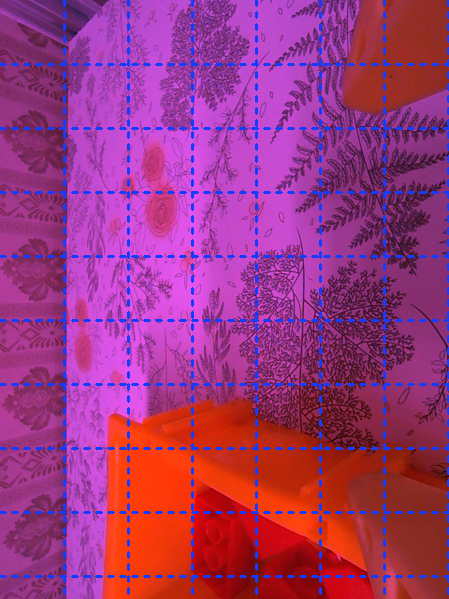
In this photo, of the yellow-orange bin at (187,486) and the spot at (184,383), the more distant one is the spot at (184,383).
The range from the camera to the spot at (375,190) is 0.173 m.
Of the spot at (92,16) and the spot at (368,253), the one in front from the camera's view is the spot at (368,253).
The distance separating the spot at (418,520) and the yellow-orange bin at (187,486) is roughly 0.175 m.
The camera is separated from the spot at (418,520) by 0.076 m.
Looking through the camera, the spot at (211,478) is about 0.140 m away.
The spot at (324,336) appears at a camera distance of 0.191 m.
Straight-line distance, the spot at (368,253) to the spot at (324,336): 0.048 m.
